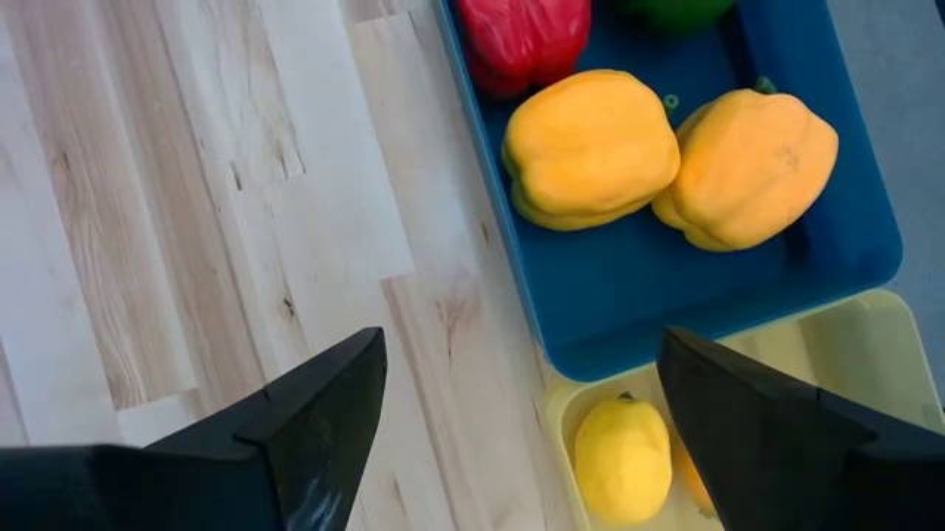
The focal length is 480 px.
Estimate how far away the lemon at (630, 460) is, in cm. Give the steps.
Physical size ≈ 4.8 cm
Opposite edges: (575, 460), (671, 460)
Size in pixels = 671 − 575 = 96 px
Depth = focal length × physical size ÷ size in pixels = 480 × 4.8 ÷ 96 = 24.0 cm
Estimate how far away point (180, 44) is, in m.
0.267
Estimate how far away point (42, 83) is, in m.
0.258
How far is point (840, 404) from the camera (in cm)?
6.9
